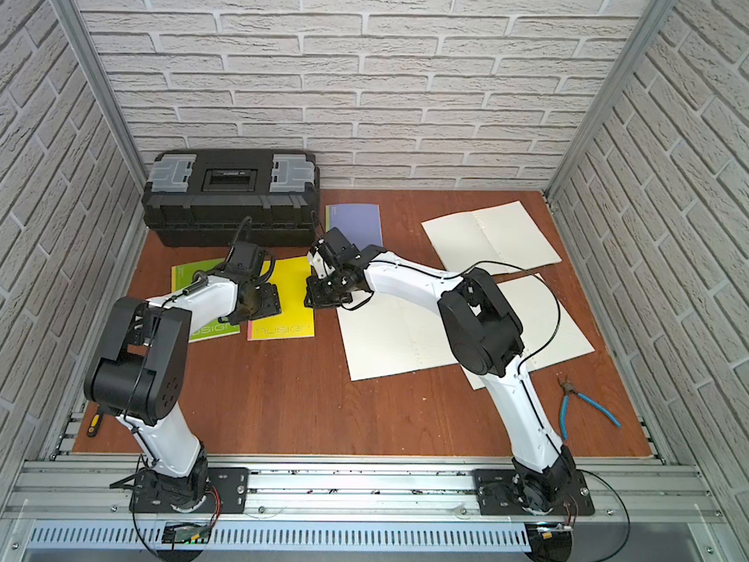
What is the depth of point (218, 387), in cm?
87.8
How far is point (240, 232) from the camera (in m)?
0.813
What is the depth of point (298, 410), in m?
0.849
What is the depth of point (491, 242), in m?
1.112
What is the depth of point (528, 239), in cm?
112.5
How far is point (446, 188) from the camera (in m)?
1.262
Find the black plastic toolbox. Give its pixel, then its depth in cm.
(198, 197), 97.1 cm
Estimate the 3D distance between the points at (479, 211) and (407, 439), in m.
0.649
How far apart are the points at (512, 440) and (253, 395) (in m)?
0.486
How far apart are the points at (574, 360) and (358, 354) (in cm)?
46.6
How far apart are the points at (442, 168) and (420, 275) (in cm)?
64.2
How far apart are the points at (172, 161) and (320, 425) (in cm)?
69.4
